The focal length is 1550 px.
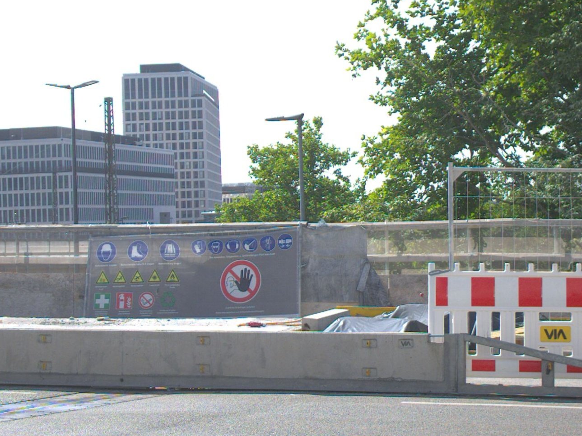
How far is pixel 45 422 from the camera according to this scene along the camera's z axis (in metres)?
11.3

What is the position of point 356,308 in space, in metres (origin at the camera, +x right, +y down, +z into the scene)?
(0.92, 1.25, 21.62)

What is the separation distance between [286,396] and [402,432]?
2.55 metres

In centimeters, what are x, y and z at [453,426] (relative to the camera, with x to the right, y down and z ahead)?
(114, 146, 1092)

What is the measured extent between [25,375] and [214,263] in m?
9.66

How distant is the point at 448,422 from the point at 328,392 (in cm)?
227

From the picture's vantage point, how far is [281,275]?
76.2 ft

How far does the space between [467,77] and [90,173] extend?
2522 centimetres

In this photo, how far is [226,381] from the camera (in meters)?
13.6

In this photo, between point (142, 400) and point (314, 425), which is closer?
point (314, 425)

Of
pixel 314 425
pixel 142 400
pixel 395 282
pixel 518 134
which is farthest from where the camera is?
pixel 518 134

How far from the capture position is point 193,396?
13.3 metres

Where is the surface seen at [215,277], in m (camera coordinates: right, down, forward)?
(-1.15, 0.91, 23.60)

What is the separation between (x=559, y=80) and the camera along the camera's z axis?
25.0 m

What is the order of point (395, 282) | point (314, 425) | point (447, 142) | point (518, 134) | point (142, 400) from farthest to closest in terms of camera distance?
point (518, 134), point (447, 142), point (395, 282), point (142, 400), point (314, 425)

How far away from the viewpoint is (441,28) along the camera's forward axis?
89.7ft

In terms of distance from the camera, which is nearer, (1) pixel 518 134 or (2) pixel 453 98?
(2) pixel 453 98

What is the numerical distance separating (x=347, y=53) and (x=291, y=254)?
21.2 ft

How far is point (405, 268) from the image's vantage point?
23004 mm

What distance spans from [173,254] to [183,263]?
0.22 m

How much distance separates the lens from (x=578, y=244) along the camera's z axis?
938 inches

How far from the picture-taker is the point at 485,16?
79.4 ft

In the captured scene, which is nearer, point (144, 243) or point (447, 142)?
point (144, 243)
